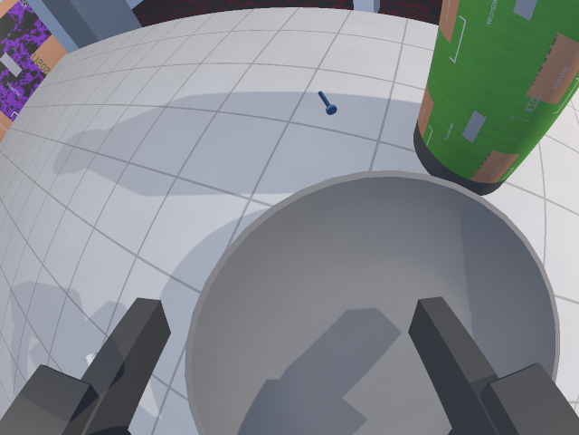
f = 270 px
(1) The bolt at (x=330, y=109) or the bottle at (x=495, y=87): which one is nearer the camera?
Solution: The bottle is closest.
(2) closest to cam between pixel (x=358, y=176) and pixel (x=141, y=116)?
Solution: The closer one is pixel (x=358, y=176).
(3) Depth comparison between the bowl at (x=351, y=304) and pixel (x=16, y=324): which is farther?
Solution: Pixel (x=16, y=324).
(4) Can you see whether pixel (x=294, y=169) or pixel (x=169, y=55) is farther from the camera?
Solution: Pixel (x=169, y=55) is further away.
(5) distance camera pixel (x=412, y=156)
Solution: That's 139 millimetres.
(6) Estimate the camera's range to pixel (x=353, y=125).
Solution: Maybe 154 millimetres.
